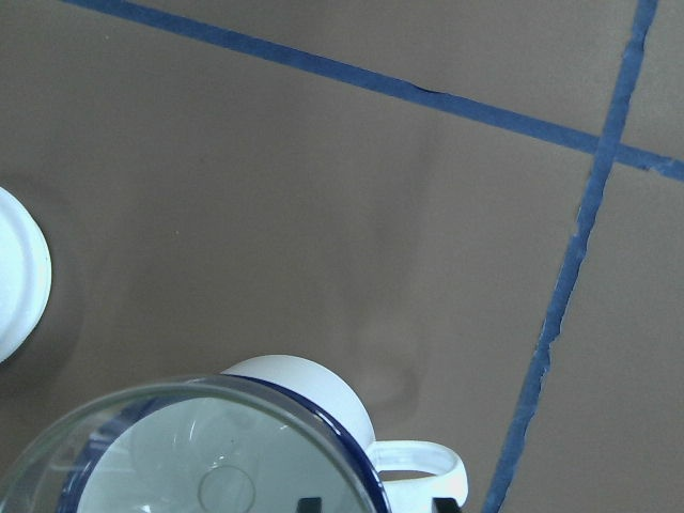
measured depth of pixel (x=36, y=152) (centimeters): 26.8
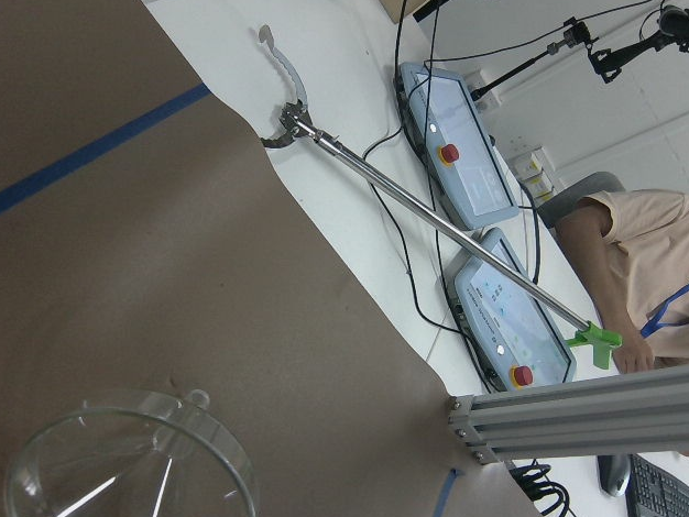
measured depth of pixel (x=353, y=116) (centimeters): 71.3
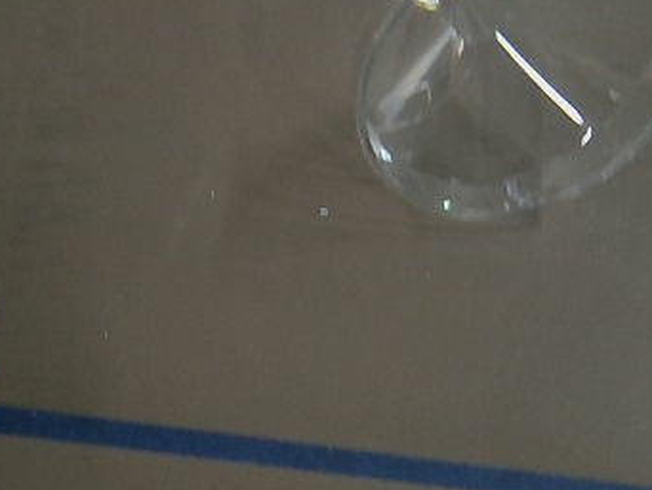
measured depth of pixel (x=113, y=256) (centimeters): 30.9
